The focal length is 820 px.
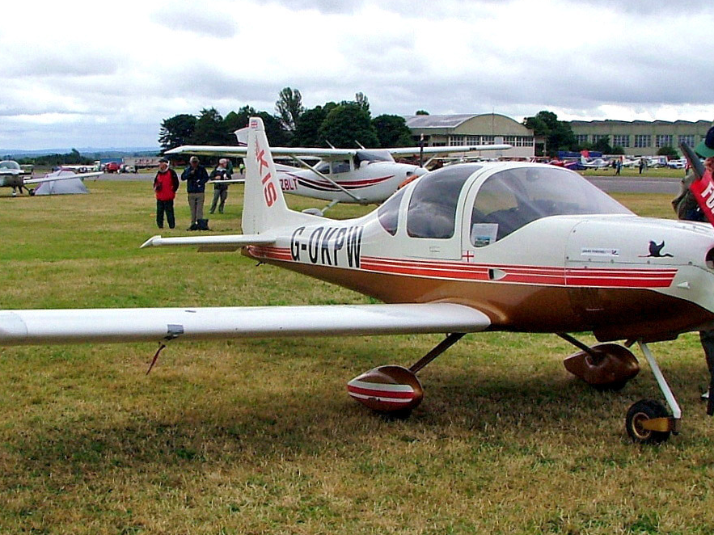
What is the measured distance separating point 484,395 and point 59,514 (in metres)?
3.28

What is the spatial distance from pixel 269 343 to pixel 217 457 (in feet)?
10.2

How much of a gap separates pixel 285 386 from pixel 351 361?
990 mm

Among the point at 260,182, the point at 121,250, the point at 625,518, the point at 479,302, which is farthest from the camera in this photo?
the point at 121,250

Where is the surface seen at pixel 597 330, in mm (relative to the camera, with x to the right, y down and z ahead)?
(1577, 411, 5355)

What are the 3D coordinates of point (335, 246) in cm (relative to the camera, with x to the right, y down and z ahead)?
(-18, -19, 709)

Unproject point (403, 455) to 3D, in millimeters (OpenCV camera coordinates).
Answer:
(275, 1120, 4870)

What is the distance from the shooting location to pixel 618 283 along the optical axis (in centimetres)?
495

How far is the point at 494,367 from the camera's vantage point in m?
7.10

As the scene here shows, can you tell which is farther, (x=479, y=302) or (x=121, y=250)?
(x=121, y=250)

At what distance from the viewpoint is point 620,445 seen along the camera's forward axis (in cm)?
500

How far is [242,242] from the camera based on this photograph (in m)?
8.28

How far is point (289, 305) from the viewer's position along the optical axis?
9.90 meters

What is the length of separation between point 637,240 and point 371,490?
2.18 meters

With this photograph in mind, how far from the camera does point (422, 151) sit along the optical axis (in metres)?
24.9

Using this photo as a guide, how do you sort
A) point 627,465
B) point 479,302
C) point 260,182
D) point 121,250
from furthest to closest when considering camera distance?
point 121,250 → point 260,182 → point 479,302 → point 627,465

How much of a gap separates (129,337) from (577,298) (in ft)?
8.98

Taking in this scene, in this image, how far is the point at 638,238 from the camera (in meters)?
4.91

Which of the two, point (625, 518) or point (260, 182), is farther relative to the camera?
point (260, 182)

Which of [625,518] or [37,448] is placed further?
[37,448]

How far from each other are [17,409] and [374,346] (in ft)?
11.0

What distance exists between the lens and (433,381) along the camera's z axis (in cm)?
666

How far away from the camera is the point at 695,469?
4577 millimetres
